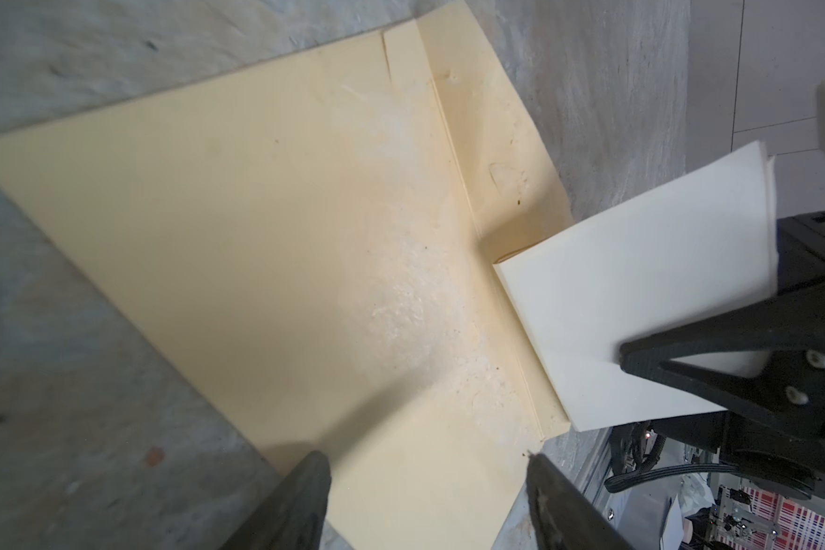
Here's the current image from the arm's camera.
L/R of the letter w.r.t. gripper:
right
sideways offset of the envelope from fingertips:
left: 4 cm
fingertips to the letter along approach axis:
6 cm
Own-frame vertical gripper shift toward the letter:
up
